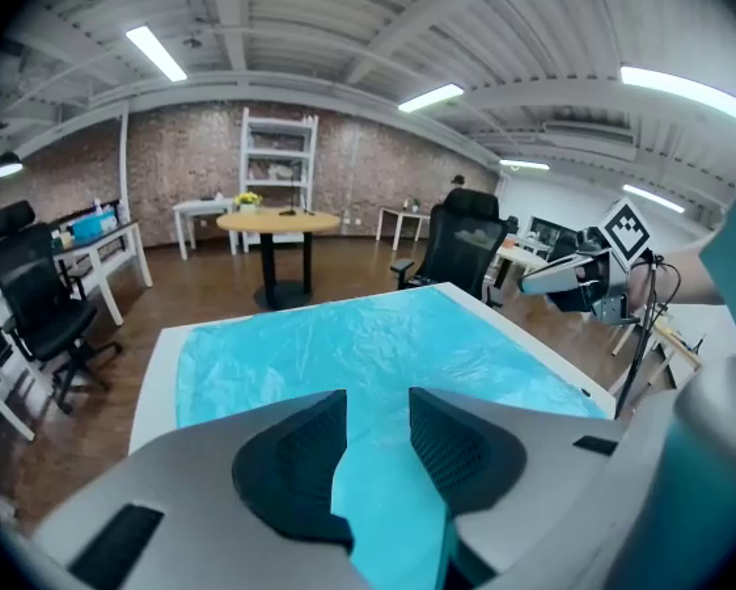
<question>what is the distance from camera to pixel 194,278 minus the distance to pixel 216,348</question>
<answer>1591 mm</answer>
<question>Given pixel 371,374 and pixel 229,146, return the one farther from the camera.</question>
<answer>pixel 229,146</answer>
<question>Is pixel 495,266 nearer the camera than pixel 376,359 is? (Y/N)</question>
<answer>N</answer>
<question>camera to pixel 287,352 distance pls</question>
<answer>321 mm</answer>
